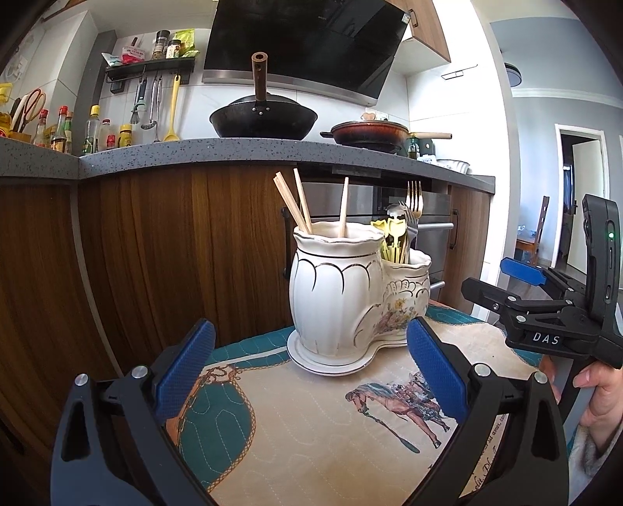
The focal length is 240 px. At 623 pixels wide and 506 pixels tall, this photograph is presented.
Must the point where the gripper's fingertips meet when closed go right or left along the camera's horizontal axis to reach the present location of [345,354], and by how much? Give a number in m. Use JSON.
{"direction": "right", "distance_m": 0.037}

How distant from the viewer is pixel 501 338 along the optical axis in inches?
9.93

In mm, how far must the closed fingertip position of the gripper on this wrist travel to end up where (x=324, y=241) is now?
75

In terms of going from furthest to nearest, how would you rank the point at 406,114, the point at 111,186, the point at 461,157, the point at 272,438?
the point at 406,114
the point at 461,157
the point at 111,186
the point at 272,438

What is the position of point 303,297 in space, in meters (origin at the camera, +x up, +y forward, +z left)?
(-0.036, 0.206, 0.004)

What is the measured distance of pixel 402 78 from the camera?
118.8 cm

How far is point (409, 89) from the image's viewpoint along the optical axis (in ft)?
3.936

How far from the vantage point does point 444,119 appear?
1.049m

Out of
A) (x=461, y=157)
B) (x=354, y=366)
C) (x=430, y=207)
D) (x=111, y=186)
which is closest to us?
(x=354, y=366)

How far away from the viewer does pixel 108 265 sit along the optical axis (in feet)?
1.125

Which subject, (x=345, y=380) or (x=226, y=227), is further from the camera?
(x=226, y=227)

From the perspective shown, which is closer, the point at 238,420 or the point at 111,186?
the point at 238,420

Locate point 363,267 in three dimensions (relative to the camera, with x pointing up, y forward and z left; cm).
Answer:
(-1.0, 19.6, -4.6)

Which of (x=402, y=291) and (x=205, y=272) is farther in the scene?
(x=205, y=272)

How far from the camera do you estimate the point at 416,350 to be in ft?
0.326

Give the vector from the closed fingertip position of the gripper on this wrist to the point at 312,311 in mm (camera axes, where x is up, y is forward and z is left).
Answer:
(-14, 73, -4)

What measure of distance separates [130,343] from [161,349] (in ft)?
0.245

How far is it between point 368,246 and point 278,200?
318 mm

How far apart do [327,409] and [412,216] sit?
260 millimetres

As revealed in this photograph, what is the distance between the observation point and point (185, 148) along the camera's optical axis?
34.4 cm

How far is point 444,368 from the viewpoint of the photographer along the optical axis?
7.3cm

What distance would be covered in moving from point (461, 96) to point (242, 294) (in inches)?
55.88

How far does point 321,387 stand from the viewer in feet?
0.713

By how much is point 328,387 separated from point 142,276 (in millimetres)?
389

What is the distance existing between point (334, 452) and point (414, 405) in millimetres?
91

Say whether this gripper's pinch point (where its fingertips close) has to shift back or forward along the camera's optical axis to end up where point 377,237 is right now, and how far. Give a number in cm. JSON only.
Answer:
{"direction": "forward", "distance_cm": 6.8}

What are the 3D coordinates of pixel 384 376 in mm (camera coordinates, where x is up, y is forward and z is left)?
(-132, 228, -83)
